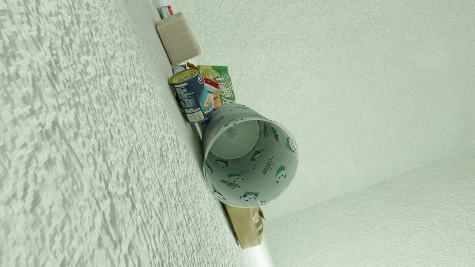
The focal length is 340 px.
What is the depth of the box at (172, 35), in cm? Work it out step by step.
Edge pixels: (162, 6), (185, 61)
Physical span ≈ 20.8 cm
Span in pixels = sqrt((185 - 162)^2 + (61 - 6)^2) = 60 px
Distance from the camera = focal length * physical span / span in pixels = 340 * 20.8 / 60 = 117.9 cm
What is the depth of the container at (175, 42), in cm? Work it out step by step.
Edge pixels: (168, 16), (187, 60)
Physical span ≈ 13.0 cm
Span in pixels = sqrt((187 - 168)^2 + (60 - 16)^2) = 48 px
Distance from the camera = focal length * physical span / span in pixels = 340 * 13.0 / 48 = 92.1 cm
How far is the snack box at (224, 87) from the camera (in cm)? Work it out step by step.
Edge pixels: (204, 65), (218, 107)
Physical span ≈ 14.8 cm
Span in pixels = sqrt((218 - 204)^2 + (107 - 65)^2) = 44 px
Distance from the camera = focal length * physical span / span in pixels = 340 * 14.8 / 44 = 114.4 cm
